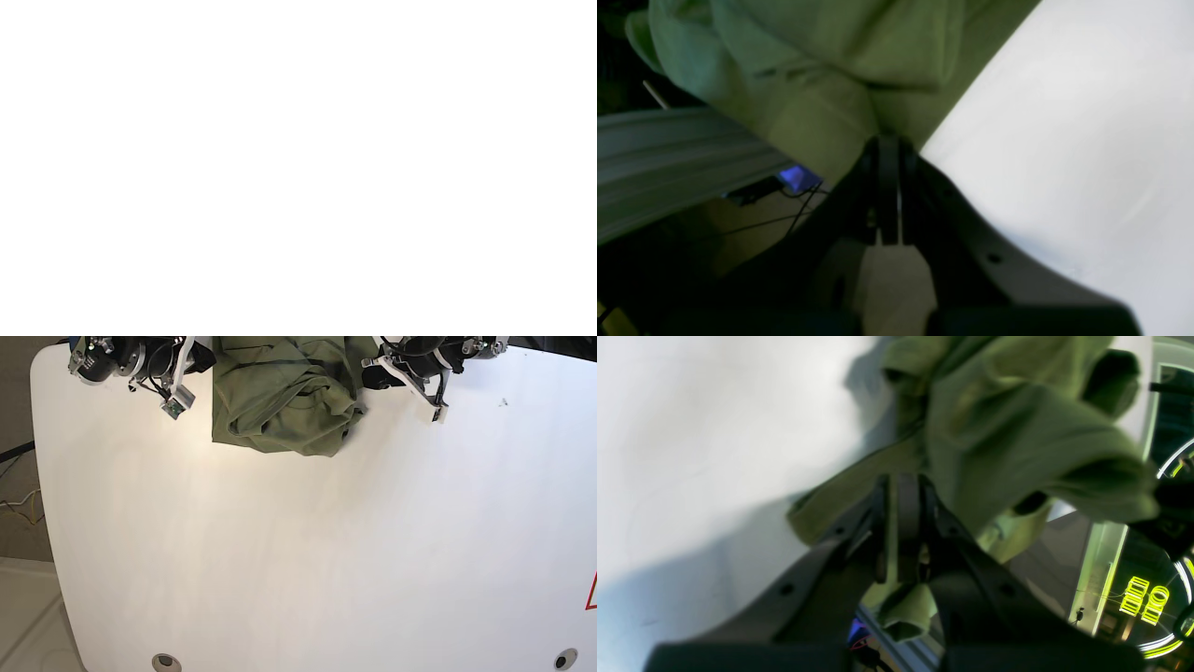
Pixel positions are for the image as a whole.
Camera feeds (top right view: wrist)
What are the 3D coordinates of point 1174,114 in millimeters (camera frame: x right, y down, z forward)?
(135, -26, 121)

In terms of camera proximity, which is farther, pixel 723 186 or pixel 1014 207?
pixel 723 186

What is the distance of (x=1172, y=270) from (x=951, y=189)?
15.9 centimetres

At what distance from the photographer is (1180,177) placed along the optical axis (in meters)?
0.128

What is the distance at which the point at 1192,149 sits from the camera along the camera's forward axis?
123mm

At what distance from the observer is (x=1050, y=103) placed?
137mm

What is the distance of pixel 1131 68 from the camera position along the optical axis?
12.2cm

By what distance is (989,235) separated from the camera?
6.5 cm

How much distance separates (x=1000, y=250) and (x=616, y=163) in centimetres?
21.3

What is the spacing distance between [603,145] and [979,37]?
0.749 ft

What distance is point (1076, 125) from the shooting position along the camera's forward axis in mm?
136

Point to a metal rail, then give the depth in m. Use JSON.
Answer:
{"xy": [667, 139], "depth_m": 0.179}

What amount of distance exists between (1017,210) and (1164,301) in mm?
100

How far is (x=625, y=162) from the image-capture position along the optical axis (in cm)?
15.4

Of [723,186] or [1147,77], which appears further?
[723,186]

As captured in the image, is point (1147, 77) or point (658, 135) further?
point (658, 135)

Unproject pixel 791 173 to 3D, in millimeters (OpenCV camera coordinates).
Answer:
(-132, 6, 324)

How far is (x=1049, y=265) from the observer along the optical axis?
0.164m
